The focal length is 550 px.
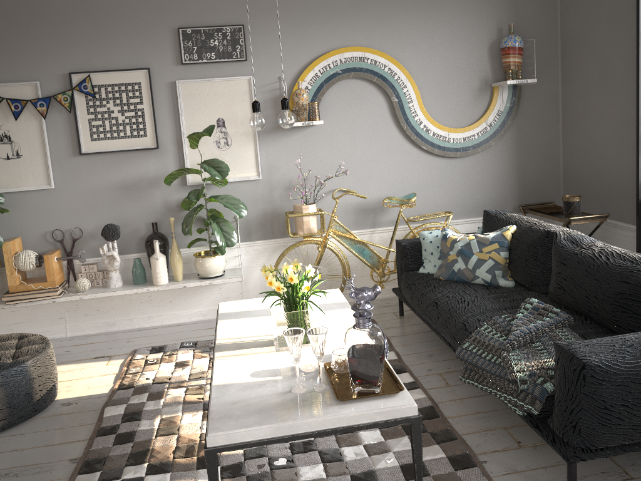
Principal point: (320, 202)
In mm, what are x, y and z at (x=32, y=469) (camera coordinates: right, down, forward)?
(-1331, 1234, 2563)

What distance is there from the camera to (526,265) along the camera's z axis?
3.30 m

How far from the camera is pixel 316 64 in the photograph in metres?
4.34

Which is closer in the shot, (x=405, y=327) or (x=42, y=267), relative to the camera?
(x=405, y=327)

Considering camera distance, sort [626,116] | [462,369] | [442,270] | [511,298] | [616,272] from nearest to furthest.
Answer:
[616,272]
[462,369]
[511,298]
[442,270]
[626,116]

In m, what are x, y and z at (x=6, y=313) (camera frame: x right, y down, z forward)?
(-2.40, 0.85, 4.24)

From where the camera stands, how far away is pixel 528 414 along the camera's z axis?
231cm

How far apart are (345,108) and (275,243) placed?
4.03 ft

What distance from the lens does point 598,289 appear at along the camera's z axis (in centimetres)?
259

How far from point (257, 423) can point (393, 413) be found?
0.46 m

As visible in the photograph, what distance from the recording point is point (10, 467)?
259 cm

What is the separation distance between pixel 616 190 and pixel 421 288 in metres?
1.74

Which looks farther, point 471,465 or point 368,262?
point 368,262

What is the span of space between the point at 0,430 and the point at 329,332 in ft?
6.00

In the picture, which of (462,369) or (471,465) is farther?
(462,369)

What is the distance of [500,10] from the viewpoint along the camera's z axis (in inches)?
179

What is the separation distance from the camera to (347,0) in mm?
4348

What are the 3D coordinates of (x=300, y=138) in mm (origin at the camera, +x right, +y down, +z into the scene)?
(-158, -515, 4424)

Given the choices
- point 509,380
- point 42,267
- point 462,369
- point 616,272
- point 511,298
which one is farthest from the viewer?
point 42,267

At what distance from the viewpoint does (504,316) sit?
278cm

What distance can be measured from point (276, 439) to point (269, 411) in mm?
116

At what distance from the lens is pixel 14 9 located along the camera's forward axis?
400 cm

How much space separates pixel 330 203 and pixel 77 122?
202 cm
